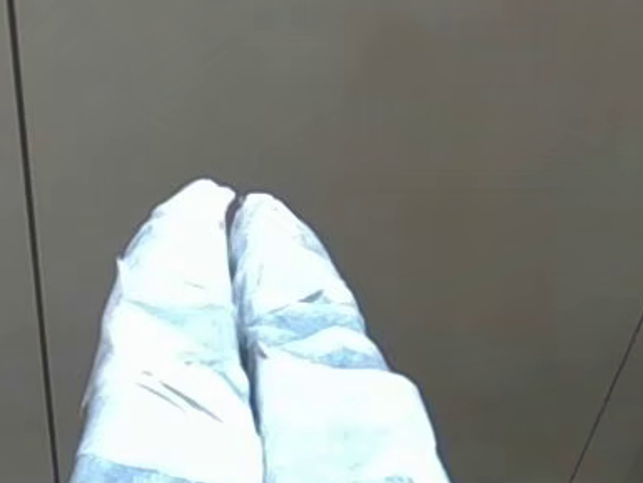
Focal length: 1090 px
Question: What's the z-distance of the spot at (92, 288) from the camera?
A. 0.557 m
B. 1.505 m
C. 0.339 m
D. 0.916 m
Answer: D

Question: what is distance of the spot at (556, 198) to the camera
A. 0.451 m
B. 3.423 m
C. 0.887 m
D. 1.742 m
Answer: C

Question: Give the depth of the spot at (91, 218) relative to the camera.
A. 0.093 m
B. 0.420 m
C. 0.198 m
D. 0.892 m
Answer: D

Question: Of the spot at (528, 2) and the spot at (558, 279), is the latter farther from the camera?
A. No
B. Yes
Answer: B

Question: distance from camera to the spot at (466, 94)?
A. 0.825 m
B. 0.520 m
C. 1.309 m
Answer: A

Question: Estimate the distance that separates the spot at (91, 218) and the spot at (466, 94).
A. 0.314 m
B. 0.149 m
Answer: A

